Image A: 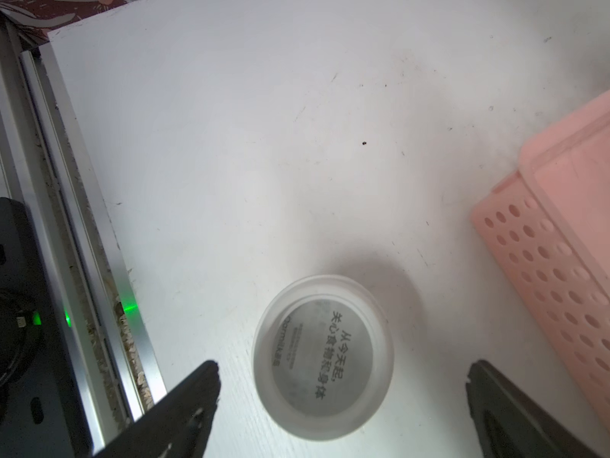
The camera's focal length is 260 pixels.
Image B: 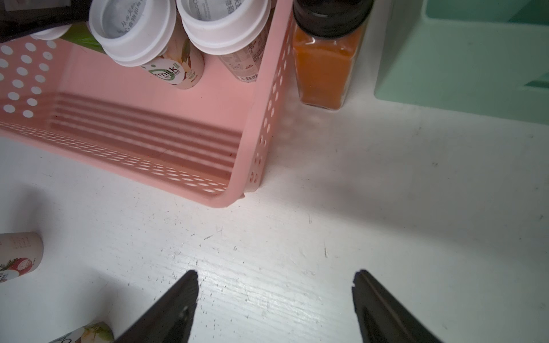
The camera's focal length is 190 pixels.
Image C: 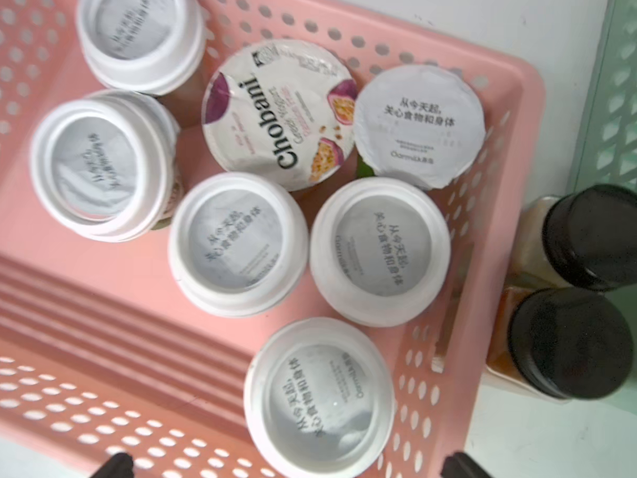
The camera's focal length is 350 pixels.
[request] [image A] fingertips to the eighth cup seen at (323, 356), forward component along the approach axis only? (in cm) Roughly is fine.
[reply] 2 cm.
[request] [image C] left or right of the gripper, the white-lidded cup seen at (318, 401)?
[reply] Right.
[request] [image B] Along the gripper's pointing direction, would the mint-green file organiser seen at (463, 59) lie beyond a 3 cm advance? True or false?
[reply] True.
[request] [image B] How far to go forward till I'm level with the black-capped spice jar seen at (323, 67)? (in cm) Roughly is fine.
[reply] 9 cm.
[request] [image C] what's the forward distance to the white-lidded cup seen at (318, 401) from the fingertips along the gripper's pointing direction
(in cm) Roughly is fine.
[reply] 6 cm.
